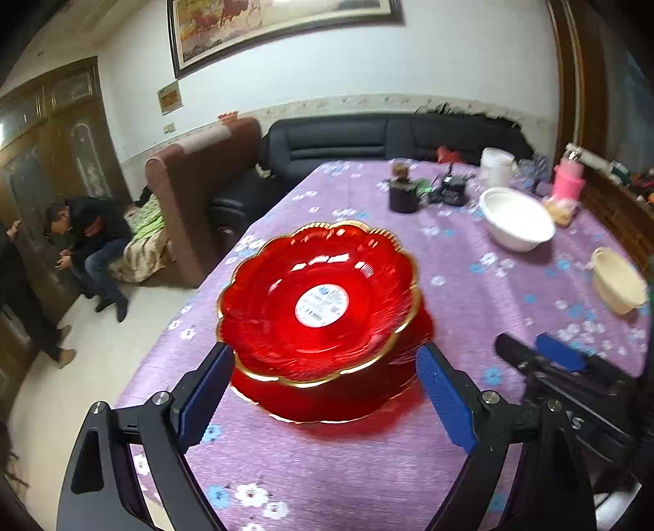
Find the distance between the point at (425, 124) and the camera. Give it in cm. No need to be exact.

125 cm

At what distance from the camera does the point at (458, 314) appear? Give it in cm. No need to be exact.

27 cm

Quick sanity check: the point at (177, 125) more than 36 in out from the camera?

yes

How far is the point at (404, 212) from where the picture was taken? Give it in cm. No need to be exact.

46 cm

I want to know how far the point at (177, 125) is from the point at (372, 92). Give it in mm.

1795 mm

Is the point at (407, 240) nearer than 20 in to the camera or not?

yes

